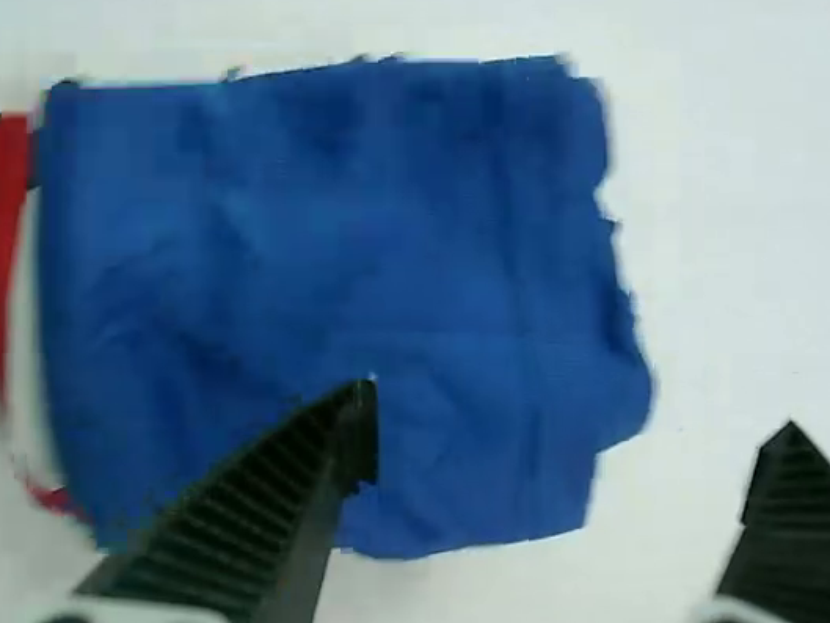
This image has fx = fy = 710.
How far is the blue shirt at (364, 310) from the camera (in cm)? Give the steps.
Physical size ≈ 19.3 cm
Edge pixels: (38, 338), (625, 289)
Size in pixels = √((625 − 38)² + (338 − 289)²) = 589 px
Distance = focal length × physical size ÷ size in pixels = 710 × 19.3 ÷ 589 = 23.3 cm
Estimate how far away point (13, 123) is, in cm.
23.6
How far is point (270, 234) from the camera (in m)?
0.23
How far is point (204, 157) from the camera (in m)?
0.24
